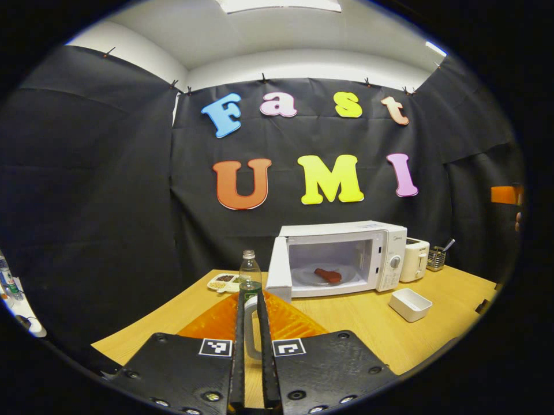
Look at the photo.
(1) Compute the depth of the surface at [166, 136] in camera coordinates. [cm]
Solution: about 82.2 centimeters
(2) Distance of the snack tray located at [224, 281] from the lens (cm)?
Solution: about 62.5 centimeters
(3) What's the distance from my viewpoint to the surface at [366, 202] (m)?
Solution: about 0.917 meters
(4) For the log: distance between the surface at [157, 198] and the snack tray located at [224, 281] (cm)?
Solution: about 55.6 centimeters
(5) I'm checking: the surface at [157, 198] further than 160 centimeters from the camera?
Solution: no
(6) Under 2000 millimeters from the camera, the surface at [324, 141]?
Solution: yes
